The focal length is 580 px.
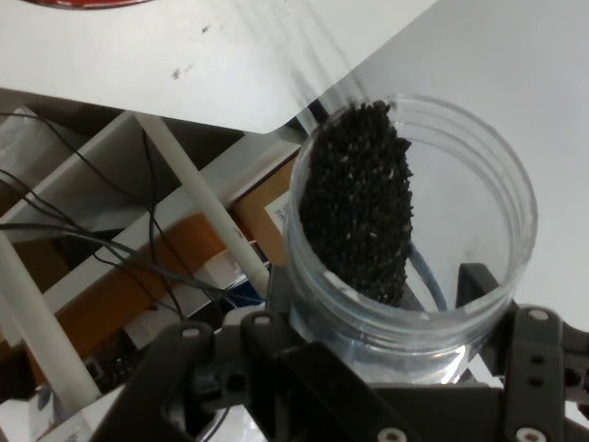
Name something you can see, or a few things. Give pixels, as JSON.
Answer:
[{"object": "jar", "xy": [411, 229]}]

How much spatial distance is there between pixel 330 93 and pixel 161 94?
1.296 ft

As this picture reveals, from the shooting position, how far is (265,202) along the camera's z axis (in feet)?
4.269

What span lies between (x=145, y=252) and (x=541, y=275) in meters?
0.749

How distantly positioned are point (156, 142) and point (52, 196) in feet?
1.080

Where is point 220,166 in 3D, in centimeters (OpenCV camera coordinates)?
(-14.5, -10.7, 114.9)

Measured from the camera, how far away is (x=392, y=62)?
1.027 meters

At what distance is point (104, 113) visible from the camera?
4.860 ft

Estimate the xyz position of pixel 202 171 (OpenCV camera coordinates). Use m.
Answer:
(-0.182, -0.098, 1.160)

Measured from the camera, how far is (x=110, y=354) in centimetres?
130.2

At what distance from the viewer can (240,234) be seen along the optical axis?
1.079 metres

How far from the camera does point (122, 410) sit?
0.109m

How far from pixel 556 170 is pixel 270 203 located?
0.584m

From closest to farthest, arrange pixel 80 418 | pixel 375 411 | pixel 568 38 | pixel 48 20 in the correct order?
1. pixel 375 411
2. pixel 48 20
3. pixel 80 418
4. pixel 568 38

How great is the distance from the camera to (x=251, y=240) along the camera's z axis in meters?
1.320

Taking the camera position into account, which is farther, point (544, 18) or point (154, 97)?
point (544, 18)

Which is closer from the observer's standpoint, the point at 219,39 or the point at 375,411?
the point at 375,411

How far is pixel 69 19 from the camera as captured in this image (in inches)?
12.30
